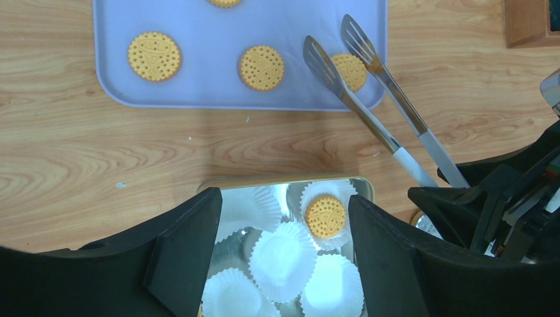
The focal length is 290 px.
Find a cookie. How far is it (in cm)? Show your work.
Location: (350, 71)
Edges: (342, 53), (363, 86)
Size in pixels = sqrt((363 - 342)^2 + (86 - 53)^2) = 39 px
Real size ≈ 4.4 cm
Depth = focal length * real size / size in pixels = 290 * 4.4 / 39 = 32.7 cm
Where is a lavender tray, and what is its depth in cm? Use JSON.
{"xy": [198, 92], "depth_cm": 29.7}
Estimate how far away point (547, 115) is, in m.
0.422
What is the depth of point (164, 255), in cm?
8.2
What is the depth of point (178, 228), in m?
0.093
